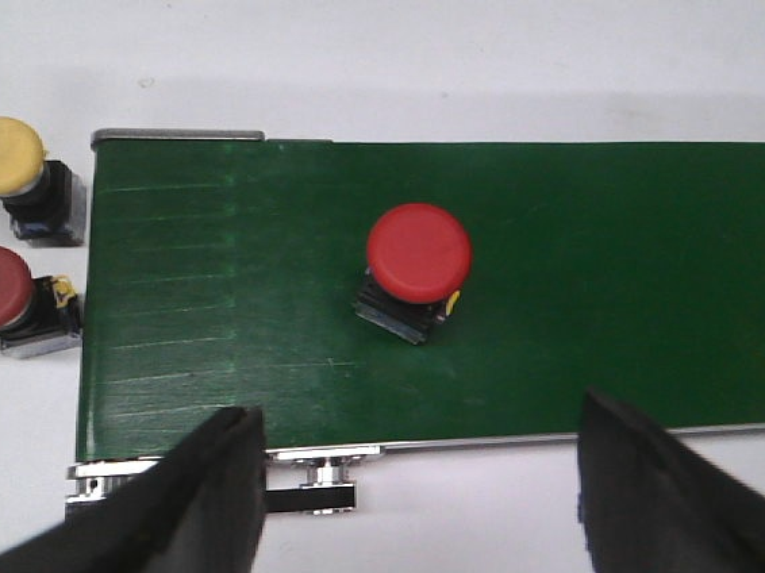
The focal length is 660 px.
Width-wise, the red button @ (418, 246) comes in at 3.9 cm.
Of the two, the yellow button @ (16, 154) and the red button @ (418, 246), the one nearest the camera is the red button.
